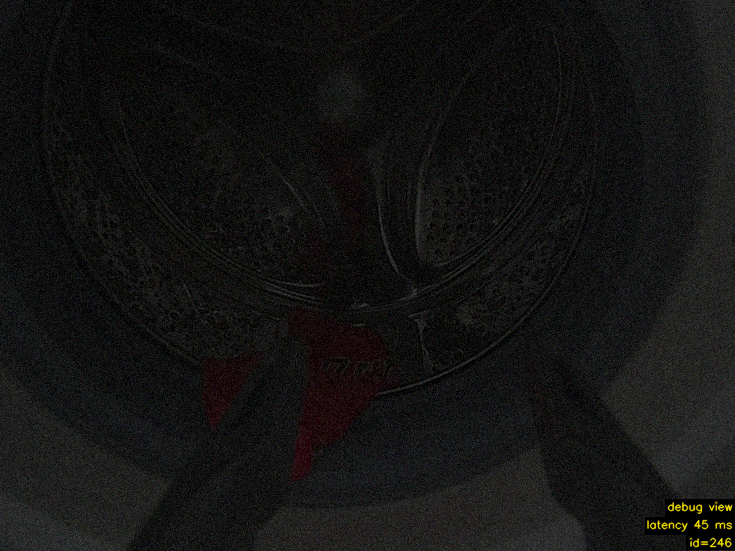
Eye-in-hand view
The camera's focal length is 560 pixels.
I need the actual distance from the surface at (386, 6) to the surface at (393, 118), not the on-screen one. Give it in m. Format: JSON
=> {"result_m": 0.104}
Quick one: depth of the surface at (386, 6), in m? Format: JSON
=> {"result_m": 0.515}
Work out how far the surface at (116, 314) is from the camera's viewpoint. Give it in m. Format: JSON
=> {"result_m": 0.338}
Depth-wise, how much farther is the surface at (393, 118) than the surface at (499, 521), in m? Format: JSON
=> {"result_m": 0.233}
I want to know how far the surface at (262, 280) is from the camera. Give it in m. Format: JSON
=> {"result_m": 0.659}
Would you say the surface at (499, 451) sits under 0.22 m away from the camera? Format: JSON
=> {"result": false}
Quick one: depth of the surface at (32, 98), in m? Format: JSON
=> {"result_m": 0.280}
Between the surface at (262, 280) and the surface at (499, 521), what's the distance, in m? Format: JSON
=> {"result_m": 0.408}
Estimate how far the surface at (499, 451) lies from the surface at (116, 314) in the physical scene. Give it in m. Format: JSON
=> {"result_m": 0.239}
